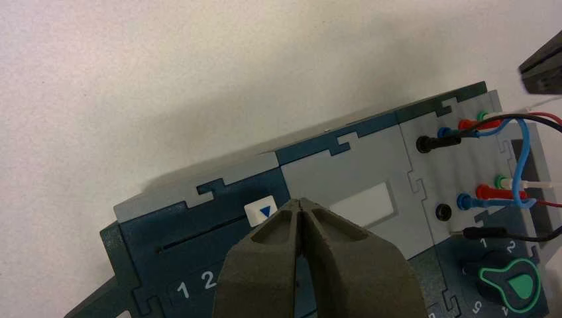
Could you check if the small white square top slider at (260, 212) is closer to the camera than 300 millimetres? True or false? True
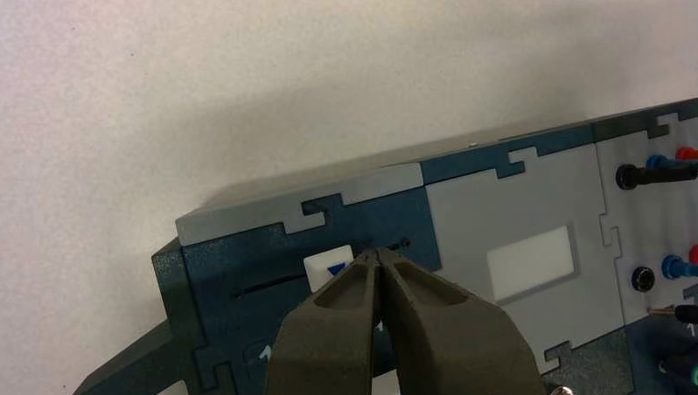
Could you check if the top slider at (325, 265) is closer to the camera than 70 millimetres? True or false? False
